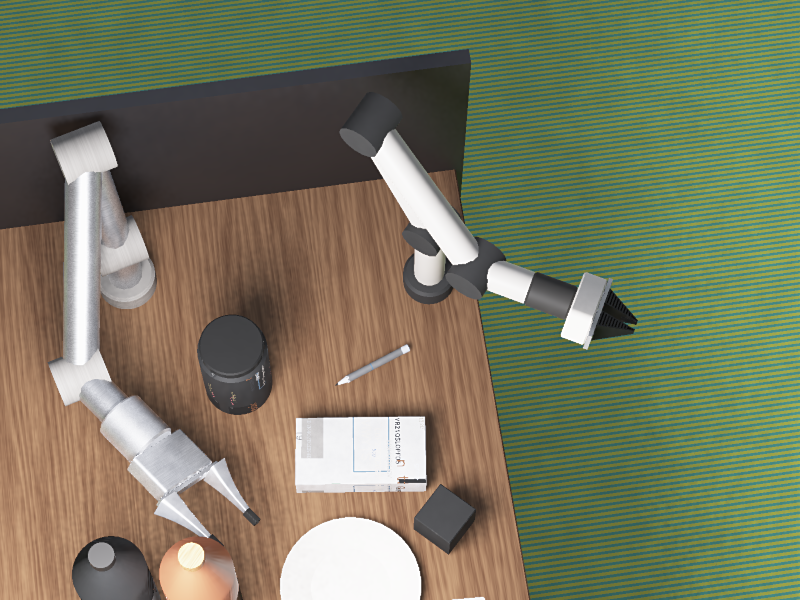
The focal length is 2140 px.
How far is the box at column 360, row 454 away from point column 179, row 597? Report lengths in feet. -> roughly 1.2 feet
What is the depth value of the bottle at column 113, row 571? Report lengths in feet. -> roughly 8.0 feet
Range to the jar at column 235, row 364? Report lengths in feet. -> roughly 8.8 feet
